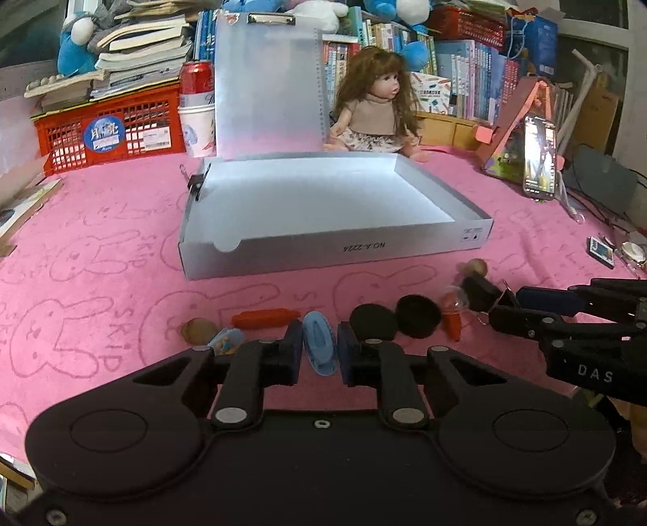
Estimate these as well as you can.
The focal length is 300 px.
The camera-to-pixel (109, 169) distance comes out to 46.3 cm.
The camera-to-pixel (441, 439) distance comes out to 4.9 cm.
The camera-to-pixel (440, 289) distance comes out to 24.2 cm.
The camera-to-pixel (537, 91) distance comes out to 43.4 cm.
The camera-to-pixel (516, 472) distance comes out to 3.6 cm.
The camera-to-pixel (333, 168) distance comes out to 44.5 cm.
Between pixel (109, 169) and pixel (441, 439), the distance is 63.4 cm.
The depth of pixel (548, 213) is 43.3 cm.
